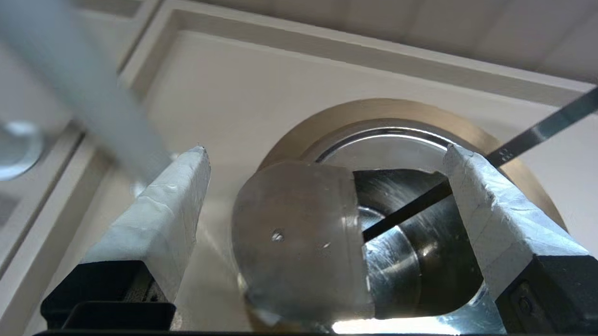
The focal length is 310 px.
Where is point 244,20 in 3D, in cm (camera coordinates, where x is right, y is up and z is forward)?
(-6.0, 16.3, 34.7)

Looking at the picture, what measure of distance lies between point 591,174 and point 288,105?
32.3cm

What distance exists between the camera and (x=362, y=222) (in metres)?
0.274

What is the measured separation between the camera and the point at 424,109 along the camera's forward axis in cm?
33.0

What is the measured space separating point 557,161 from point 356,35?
0.828 feet

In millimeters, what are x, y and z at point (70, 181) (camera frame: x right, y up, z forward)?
(-183, -11, 250)

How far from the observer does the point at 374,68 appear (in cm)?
36.4

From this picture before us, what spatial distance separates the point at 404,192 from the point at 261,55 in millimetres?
221

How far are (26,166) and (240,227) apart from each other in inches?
8.10

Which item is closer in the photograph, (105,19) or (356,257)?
(356,257)

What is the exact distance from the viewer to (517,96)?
35.5cm

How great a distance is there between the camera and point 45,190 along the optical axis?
0.243 metres

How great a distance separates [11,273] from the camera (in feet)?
0.711

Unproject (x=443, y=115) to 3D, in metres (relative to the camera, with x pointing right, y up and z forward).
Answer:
(0.153, 0.056, 0.329)

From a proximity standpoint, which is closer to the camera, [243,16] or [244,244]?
[244,244]

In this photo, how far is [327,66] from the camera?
362mm

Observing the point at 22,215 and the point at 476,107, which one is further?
the point at 476,107

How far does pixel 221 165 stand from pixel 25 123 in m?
0.189

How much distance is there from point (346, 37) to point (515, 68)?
0.199m

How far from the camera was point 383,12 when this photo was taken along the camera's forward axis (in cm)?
32.9

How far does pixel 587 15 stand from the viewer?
295 mm
